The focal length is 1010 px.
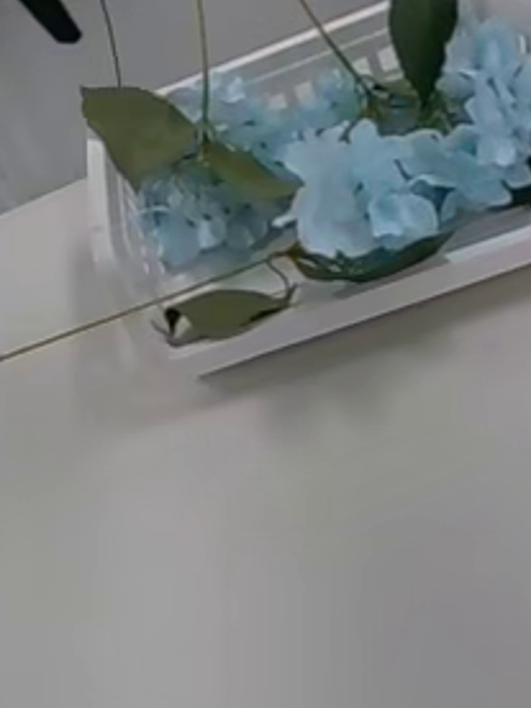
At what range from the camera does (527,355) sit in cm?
65.9

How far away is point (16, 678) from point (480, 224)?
0.446 meters

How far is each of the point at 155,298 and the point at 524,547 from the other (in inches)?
11.99

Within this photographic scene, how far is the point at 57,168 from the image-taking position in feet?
8.175

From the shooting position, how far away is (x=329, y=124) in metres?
0.862

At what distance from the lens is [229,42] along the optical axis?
2.441m

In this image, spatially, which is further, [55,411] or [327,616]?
[55,411]

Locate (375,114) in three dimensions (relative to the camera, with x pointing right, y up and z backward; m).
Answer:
(0.081, 0.179, -0.755)

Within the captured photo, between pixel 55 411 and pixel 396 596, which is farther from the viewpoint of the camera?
pixel 55 411

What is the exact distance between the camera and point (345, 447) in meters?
0.643

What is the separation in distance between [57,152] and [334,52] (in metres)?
1.753

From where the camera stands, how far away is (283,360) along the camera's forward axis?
72.2 cm

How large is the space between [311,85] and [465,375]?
326 millimetres

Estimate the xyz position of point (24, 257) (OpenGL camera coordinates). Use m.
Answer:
(-0.229, 0.092, -0.940)

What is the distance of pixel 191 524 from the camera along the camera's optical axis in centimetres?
63.1

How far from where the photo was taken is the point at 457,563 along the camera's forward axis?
0.560 meters

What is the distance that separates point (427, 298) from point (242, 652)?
0.288 m

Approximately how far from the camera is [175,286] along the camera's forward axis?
31.31 inches

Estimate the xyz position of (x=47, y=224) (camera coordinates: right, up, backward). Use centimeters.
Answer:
(-21.5, 12.8, -97.4)

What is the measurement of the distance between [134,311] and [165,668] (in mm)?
230
